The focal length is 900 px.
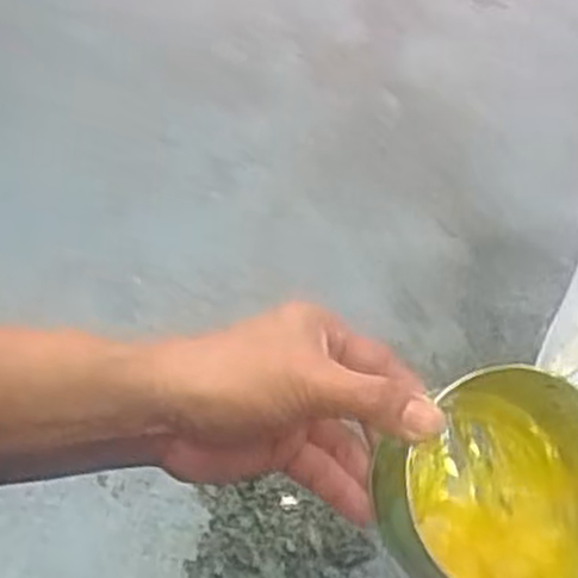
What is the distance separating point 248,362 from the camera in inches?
15.74

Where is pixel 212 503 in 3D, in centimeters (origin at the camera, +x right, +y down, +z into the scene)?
(-12.8, 35.5, 149.0)

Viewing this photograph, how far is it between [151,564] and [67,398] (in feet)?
3.673

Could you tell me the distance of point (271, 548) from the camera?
1454mm

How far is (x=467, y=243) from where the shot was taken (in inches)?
77.14

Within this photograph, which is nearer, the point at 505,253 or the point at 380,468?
the point at 380,468

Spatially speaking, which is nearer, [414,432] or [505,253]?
[414,432]

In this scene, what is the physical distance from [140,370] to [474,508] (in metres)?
0.175

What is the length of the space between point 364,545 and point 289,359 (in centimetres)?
114.7

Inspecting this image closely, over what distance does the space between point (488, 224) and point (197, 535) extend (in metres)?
0.937

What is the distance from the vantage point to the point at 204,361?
0.401 metres

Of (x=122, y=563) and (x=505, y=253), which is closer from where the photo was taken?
(x=122, y=563)

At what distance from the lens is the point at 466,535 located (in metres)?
0.432

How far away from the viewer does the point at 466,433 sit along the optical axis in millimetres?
449

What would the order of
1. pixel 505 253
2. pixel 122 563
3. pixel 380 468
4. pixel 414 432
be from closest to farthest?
pixel 414 432 < pixel 380 468 < pixel 122 563 < pixel 505 253

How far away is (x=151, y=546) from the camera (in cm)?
144.9

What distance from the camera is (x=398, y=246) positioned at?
6.449ft

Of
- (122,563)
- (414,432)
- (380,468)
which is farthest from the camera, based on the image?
(122,563)

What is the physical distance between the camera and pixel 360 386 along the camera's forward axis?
384 millimetres

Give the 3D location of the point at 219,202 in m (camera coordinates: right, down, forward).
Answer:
(-0.159, -0.197, 2.031)

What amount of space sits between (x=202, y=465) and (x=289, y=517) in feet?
3.645

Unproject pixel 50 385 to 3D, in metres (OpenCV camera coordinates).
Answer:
(-0.106, 0.043, 0.395)
